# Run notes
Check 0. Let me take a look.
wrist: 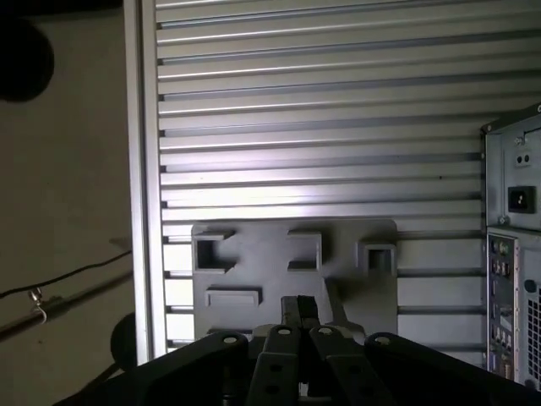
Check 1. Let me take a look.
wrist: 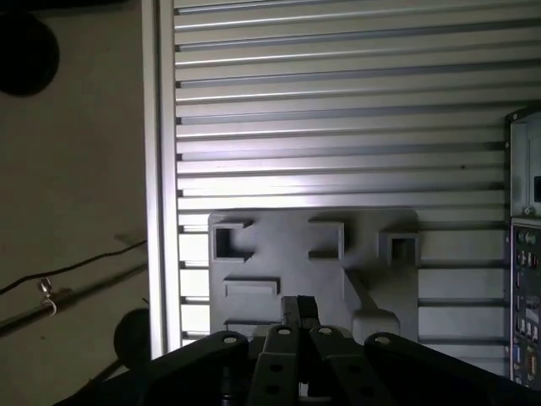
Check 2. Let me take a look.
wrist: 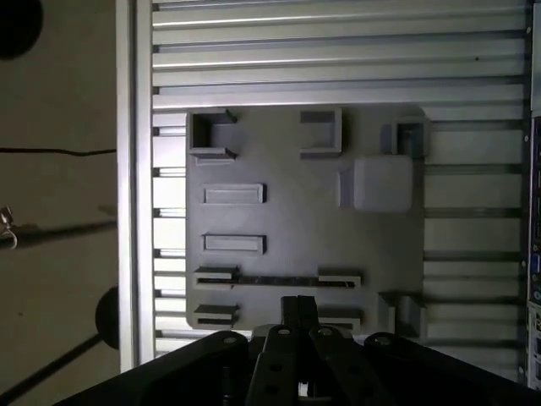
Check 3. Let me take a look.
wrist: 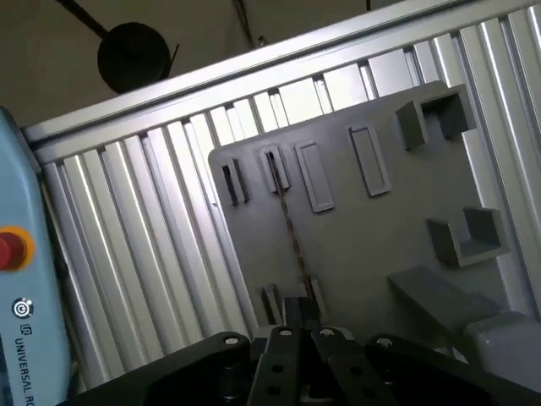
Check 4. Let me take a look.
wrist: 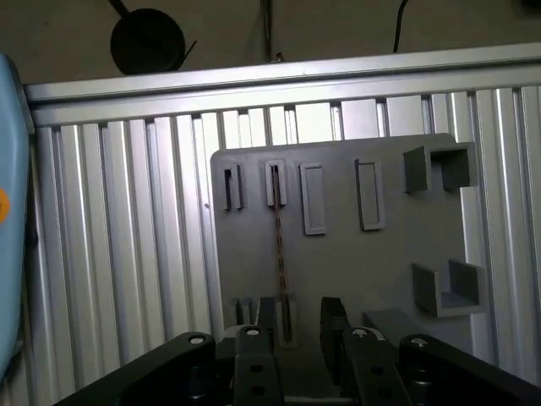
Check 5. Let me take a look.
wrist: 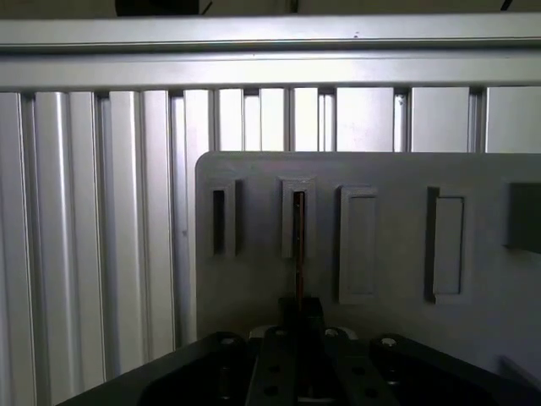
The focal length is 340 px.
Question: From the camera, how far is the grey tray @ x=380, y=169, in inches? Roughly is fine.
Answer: Looks like 7 in.

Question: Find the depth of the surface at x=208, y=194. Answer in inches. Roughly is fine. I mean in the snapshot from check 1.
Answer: Roughly 14 in.

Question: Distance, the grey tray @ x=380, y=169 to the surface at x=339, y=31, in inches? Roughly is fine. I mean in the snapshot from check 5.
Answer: That's roughly 3 in.

